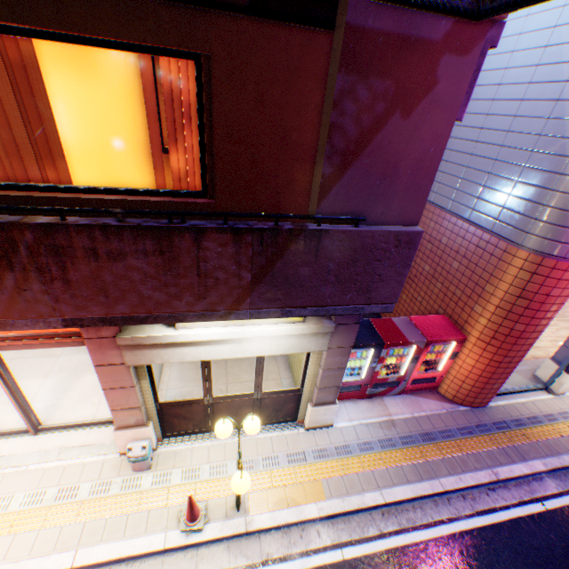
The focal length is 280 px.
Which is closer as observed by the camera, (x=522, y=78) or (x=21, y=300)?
(x=21, y=300)

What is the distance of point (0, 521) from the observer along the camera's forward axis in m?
4.87

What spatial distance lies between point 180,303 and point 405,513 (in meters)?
6.21

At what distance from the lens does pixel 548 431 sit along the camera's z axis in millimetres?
7398

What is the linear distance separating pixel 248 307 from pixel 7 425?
689 centimetres

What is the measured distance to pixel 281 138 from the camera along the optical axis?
3.71 metres

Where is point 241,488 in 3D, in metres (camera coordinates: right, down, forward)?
(-0.60, 2.86, 3.98)

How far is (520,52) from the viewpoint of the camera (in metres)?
5.68

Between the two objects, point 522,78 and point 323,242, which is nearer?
point 323,242

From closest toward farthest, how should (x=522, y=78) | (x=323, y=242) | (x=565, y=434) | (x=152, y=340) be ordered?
(x=323, y=242) → (x=152, y=340) → (x=522, y=78) → (x=565, y=434)

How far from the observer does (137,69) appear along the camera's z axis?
3.56 meters

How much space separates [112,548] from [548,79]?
1122 centimetres

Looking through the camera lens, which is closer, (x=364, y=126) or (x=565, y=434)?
(x=364, y=126)

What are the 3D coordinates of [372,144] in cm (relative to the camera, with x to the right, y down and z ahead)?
(86, -138, 280)

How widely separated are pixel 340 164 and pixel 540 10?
20.5ft

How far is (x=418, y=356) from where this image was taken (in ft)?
23.2

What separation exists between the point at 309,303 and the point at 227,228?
1407 millimetres

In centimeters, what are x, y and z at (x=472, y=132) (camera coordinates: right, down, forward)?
(449, -362, 680)

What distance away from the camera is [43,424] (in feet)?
20.7

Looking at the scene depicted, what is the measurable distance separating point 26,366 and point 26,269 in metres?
6.95

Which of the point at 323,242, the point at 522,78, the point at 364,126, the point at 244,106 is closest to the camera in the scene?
the point at 364,126

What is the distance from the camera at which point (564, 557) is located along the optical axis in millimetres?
5375

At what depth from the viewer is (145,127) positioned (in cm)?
390
